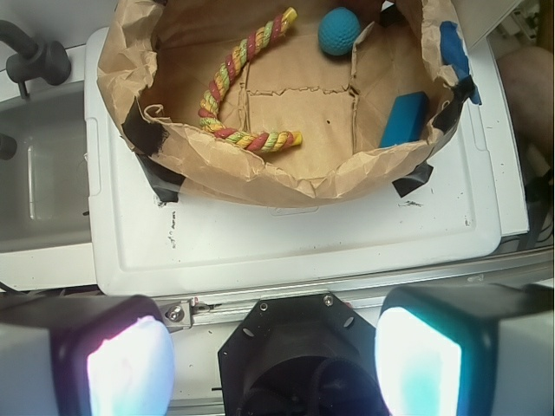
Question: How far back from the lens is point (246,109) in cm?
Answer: Around 28.5cm.

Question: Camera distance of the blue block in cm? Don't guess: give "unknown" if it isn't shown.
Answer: Around 25.7cm.

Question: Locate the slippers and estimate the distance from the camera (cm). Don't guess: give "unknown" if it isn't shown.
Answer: unknown

